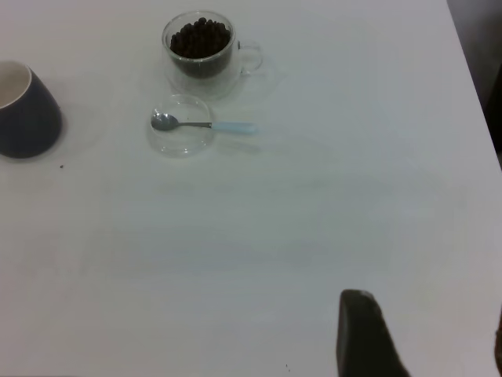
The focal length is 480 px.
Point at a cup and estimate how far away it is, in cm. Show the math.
Location: (24, 117)
Edges: (31, 70), (31, 157)
Size in pixels = 157 − 70 = 87 px
Real size ≈ 10.2 cm
Depth = focal length × real size ÷ size in pixels = 480 × 10.2 ÷ 87 = 56.3 cm
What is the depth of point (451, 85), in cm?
59.0
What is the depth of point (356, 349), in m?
0.093
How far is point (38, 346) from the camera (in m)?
0.453
